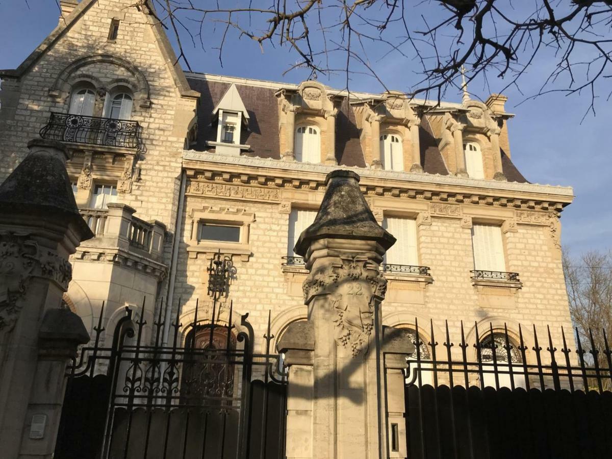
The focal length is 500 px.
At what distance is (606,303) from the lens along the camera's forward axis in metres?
25.3

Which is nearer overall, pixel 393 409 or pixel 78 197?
pixel 393 409

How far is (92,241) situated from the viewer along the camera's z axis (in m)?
11.8

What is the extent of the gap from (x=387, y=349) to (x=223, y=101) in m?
14.1

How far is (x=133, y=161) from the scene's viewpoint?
48.3 ft

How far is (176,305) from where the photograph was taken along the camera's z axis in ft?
45.8

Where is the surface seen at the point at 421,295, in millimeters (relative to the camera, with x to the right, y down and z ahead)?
(3505, 2004, 15219)

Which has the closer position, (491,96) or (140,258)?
(140,258)

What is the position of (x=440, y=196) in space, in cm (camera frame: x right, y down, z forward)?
(437, -109, 1630)

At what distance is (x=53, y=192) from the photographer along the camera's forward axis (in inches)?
185

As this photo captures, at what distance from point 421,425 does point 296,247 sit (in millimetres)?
2171

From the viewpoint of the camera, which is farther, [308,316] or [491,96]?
[491,96]

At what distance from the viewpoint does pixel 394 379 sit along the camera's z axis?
4539 millimetres

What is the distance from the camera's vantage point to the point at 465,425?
16.5ft

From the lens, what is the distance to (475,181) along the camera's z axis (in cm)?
1653

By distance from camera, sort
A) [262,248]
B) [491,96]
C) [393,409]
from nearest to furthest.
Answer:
[393,409]
[262,248]
[491,96]

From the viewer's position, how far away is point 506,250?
16359 millimetres

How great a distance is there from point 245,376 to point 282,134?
13.2m

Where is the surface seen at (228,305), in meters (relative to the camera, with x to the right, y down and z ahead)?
(-2.21, 2.15, 14.27)

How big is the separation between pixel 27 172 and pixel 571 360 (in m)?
16.1

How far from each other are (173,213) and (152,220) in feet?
2.23

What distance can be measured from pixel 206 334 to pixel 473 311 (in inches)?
317

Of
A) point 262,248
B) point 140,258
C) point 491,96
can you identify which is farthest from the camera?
point 491,96
